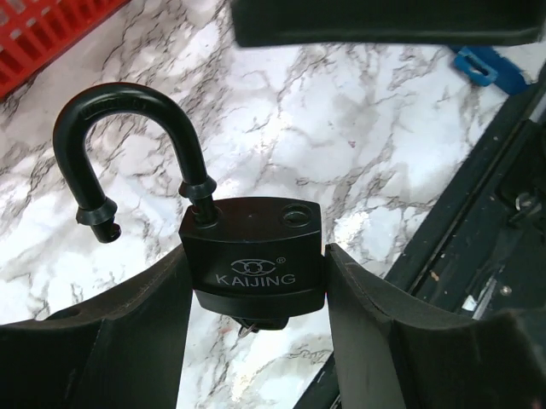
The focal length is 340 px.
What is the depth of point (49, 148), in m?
0.296
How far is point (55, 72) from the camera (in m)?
0.307
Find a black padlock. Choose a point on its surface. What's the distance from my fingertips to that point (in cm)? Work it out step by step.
Where the fingertips would meet: pixel (260, 250), depth ≈ 14.9 cm
Black padlock: pixel (254, 262), depth ≈ 12.2 cm
Ahead = object depth - fingertip depth = 12.2 - 14.9 = -2.7 cm
Right of the fingertips ≈ -0.1 cm
Down from the fingertips ≈ 0.1 cm
Distance = √(ahead² + right² + down²) = √((-2.7)² + (-0.1)² + 0.1²) = 2.7 cm
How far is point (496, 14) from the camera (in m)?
0.084
